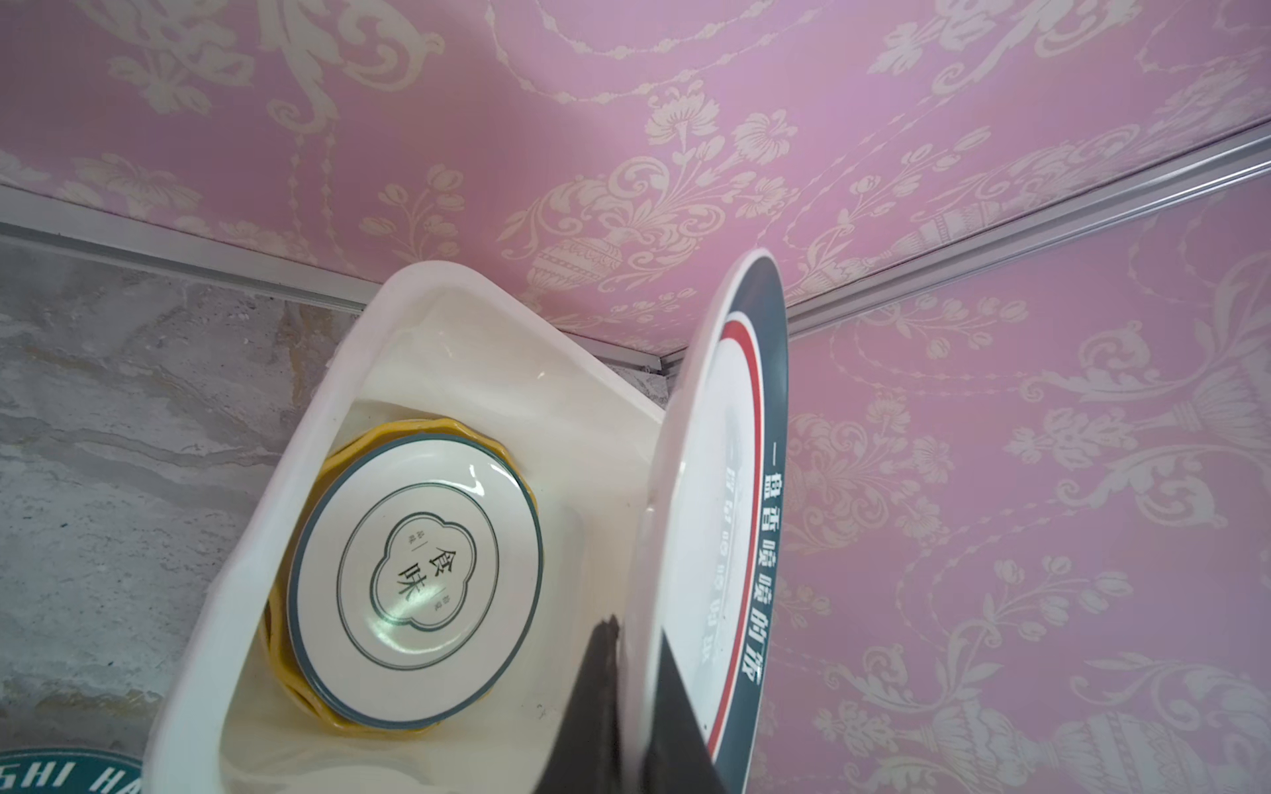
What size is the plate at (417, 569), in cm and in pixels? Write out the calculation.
Physical size ≈ 17.3 cm
Opposite edges: (295, 555), (535, 607)
Size in pixels = √((535 − 295)² + (607 − 555)²) = 246 px
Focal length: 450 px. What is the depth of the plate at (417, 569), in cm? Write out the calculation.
Depth = focal length × physical size / size in pixels = 450 × 17.3 / 246 = 31.6 cm
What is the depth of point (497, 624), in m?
0.348
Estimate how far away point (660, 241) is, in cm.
41.0
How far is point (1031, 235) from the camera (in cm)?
46.2
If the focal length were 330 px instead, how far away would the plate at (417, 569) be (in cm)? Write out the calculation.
Depth = focal length × physical size / size in pixels = 330 × 17.3 / 246 = 23.2 cm
